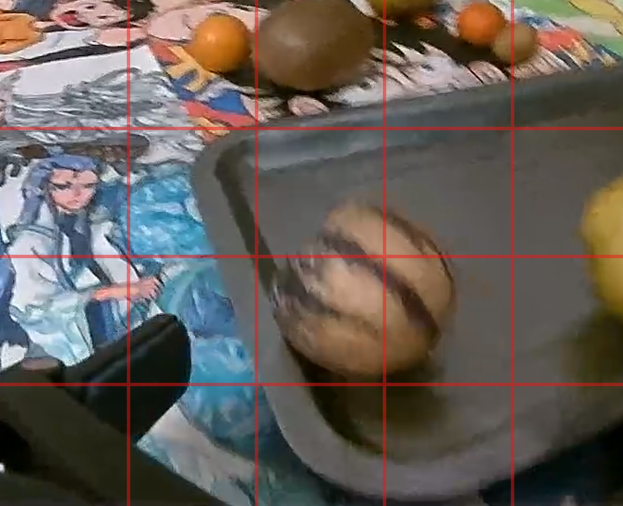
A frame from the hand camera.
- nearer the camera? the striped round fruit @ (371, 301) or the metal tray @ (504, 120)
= striped round fruit
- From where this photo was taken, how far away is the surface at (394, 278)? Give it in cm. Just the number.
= 18.5
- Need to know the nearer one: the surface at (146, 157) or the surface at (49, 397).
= surface at (49, 397)
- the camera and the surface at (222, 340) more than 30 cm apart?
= Nope.
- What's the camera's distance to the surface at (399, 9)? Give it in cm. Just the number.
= 45.1
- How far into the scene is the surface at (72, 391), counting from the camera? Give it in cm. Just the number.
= 10.6
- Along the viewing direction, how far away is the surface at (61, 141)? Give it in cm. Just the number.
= 32.1
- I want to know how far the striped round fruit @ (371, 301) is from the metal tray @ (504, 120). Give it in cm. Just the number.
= 19.3
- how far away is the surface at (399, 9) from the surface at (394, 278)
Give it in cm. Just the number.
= 31.7
